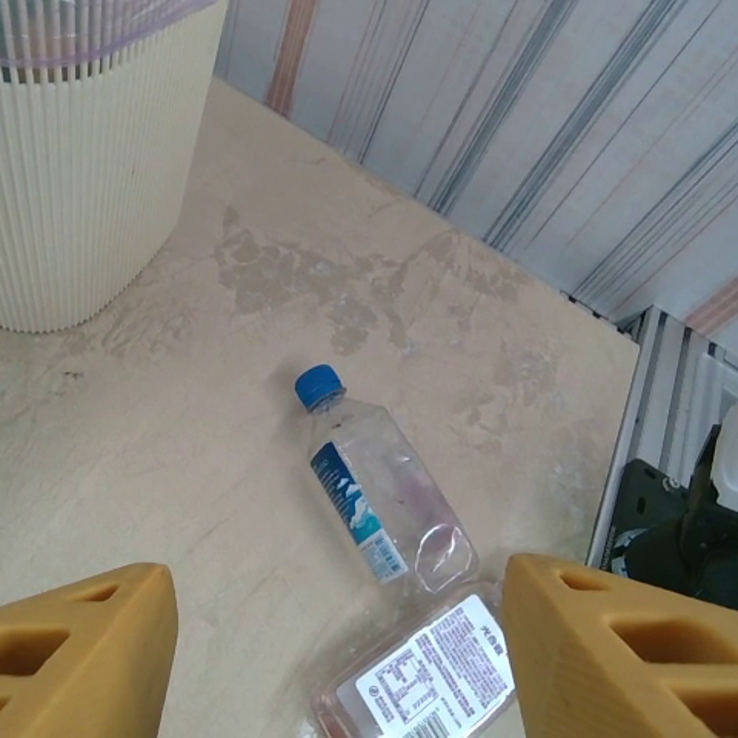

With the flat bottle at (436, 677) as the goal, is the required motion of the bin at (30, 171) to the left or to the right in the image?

Right.

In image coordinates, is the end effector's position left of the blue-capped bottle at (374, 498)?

Yes.

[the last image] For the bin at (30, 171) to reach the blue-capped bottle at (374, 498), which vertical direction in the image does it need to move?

Down.

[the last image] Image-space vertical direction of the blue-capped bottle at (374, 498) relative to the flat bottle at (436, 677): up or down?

Up.

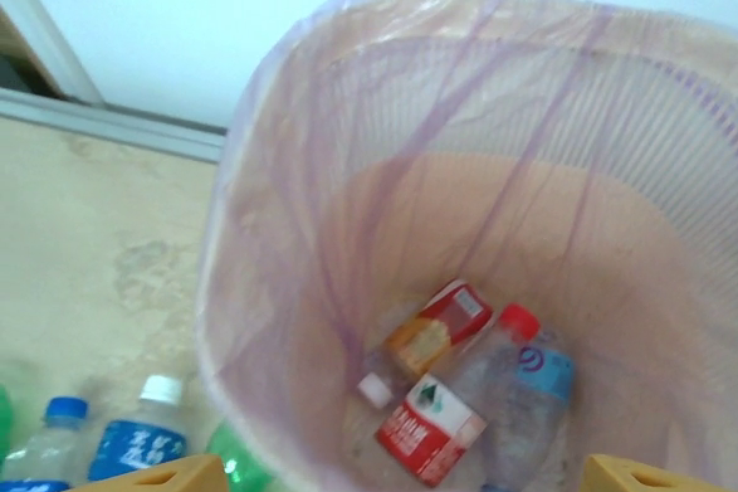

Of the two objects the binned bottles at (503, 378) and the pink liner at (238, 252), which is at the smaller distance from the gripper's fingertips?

The pink liner.

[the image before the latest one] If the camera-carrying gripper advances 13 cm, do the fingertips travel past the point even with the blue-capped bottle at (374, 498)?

No.

